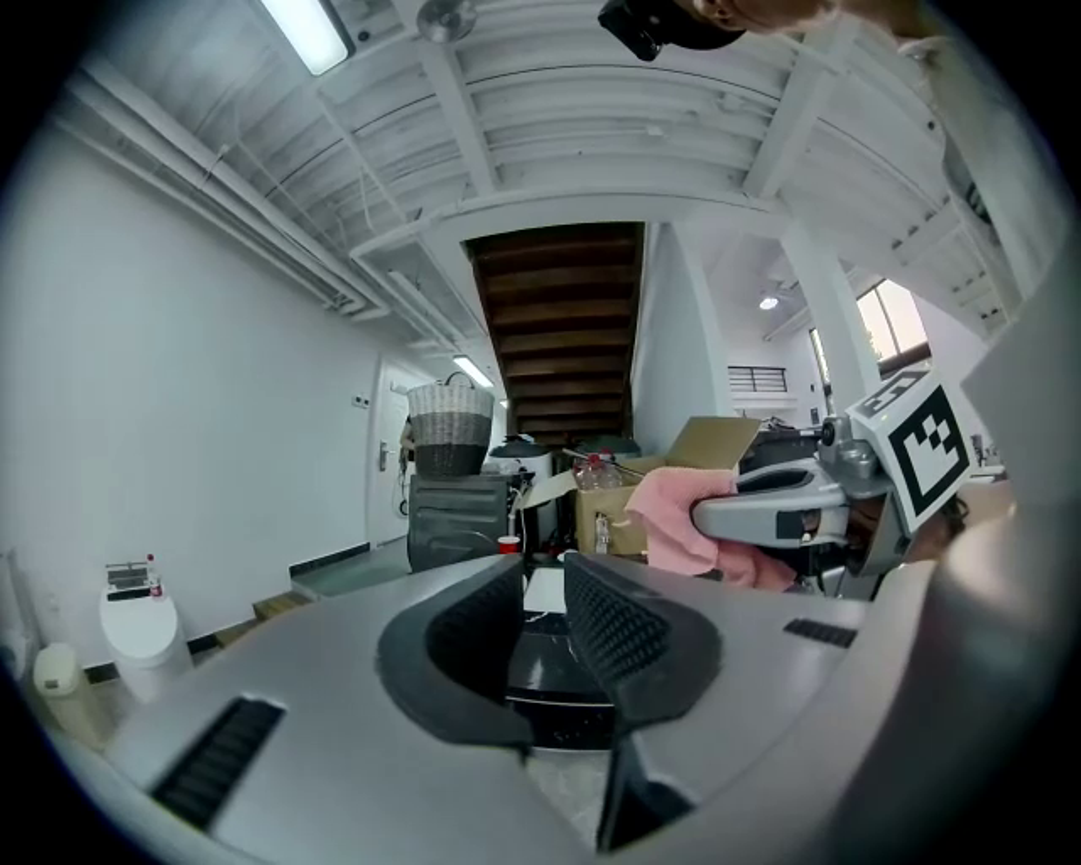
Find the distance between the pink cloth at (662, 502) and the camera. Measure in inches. about 7.1 in
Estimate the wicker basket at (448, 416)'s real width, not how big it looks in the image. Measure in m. about 0.363 m
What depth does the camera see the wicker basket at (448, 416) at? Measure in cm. about 109.2 cm
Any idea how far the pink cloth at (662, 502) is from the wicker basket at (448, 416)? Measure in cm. about 104.9 cm
